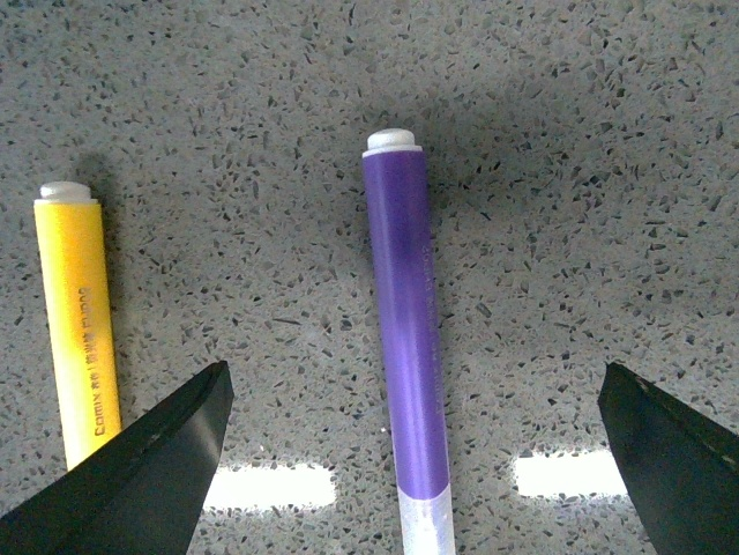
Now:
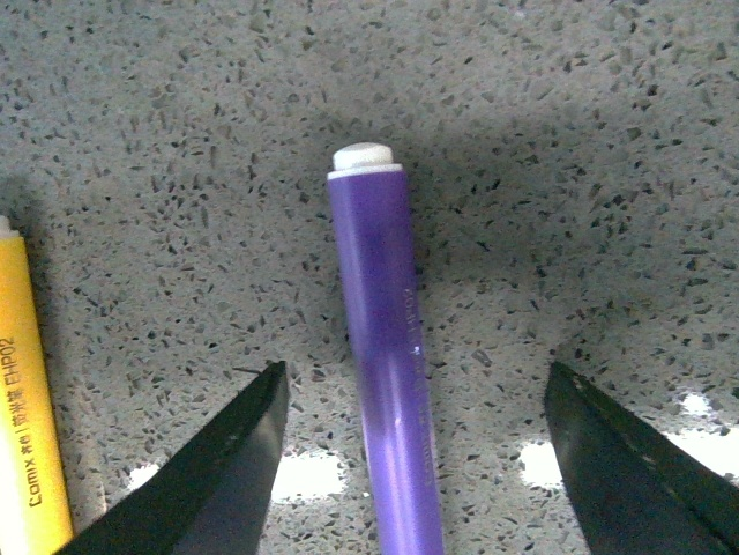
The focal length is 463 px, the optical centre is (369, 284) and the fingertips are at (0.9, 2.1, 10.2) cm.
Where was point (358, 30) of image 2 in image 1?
[388, 40]
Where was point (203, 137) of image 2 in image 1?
[258, 123]
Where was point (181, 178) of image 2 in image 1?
[238, 157]
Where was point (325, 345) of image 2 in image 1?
[352, 298]
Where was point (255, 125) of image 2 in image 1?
[302, 114]
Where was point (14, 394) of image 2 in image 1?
[88, 336]
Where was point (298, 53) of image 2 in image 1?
[339, 57]
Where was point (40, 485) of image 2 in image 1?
[104, 418]
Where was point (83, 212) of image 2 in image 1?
[152, 184]
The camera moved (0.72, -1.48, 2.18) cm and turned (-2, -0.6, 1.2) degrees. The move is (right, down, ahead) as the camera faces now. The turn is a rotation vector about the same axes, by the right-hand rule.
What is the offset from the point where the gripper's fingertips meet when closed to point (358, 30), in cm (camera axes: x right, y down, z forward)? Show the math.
Match in image 1: (388, 40)
Lens distortion: small
Corrected for the turn = (388, 40) rotated by (2, 0.6, -1.2) degrees = (388, 18)
Shift in x = 388 - 358 = 30 px
Pixels from centre = 388 - 369 = 19 px
Depth = (focal length · move right - pixels from centre · move ahead) / shift = (463 · 0.72 - 19 · 2.18) / 30 = (333.36 - 41.42) / 30 = 291.94 / 30 = 9.7 cm
Right of the camera = (x - centre x) · depth / focal length = (358 - 369) · 9.7 / 463 = -0.2 cm
Down from the camera = (y - centre y) · depth / focal length = (30 - 284) · 9.7 / 463 = -5.3 cm
From the fingertips = (right, down, depth) - fingertips = (-0.2, -5.3, 9.7) - (0.9, 2.1, 10.2) = (-1.1, -7.4, -0.5) cm
Is that point where the fingertips would close? no
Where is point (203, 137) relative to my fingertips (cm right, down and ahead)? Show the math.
Match in image 1: (258, 123)
Lens distortion: small
Corrected for the turn = (258, 123) rotated by (2, 0.6, -1.2) degrees = (258, 107)
Shift in x = 258 - 203 = 55 px
Pixels from centre = 258 - 369 = -111 px
Depth = (focal length · move right - pixels from centre · move ahead) / shift = (463 · 0.72 - (-111) · 2.18) / 55 = (333.36 - (-241.98)) / 55 = 575.34 / 55 = 10.5 cm
Right of the camera = (x - centre x) · depth / focal length = (203 - 369) · 10.5 / 463 = -3.8 cm
Down from the camera = (y - centre y) · depth / focal length = (137 - 284) · 10.5 / 463 = -3.3 cm
From the fingertips = (right, down, depth) - fingertips = (-3.8, -3.3, 10.5) - (0.9, 2.1, 10.2) = (-4.7, -5.4, 0.3) cm
Is that point where the fingertips would close? no
